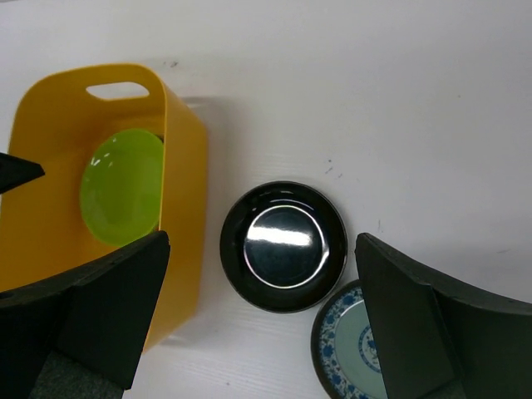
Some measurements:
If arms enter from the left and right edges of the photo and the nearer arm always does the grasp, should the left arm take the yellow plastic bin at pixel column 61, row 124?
Yes
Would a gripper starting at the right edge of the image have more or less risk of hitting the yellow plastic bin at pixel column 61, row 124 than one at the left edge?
Less
